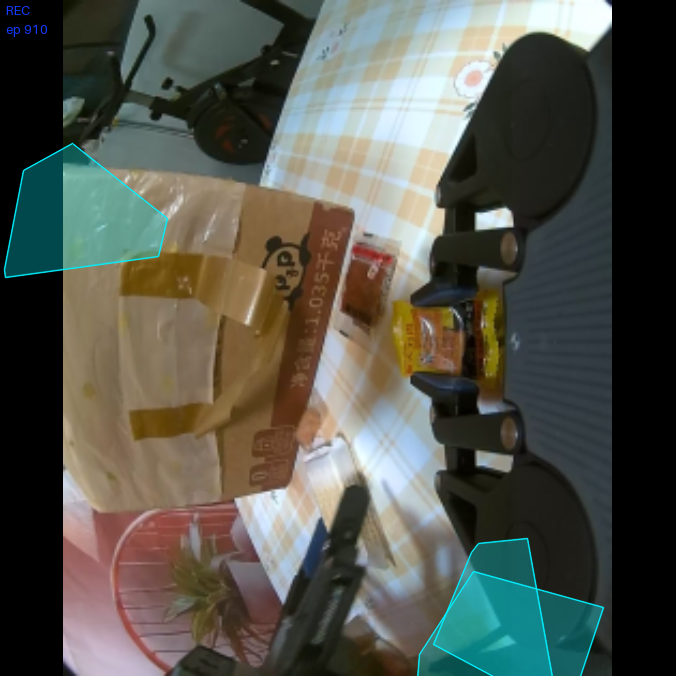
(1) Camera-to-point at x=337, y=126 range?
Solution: 236 mm.
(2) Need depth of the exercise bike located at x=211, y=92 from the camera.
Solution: 808 mm.
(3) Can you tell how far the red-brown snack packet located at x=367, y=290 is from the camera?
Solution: 208 mm.
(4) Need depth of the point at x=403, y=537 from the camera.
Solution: 184 mm.
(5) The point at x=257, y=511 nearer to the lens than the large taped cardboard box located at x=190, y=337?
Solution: No.
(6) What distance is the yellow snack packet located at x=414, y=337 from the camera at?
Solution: 145 mm.
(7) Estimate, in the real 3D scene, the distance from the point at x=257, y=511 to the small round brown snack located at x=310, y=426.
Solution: 270 mm.
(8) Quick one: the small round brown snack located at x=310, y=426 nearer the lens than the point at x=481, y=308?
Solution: No.
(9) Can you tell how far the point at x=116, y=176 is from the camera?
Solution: 122 mm.
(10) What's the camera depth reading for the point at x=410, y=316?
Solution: 146 mm.
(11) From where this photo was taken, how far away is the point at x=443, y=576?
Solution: 152 mm.
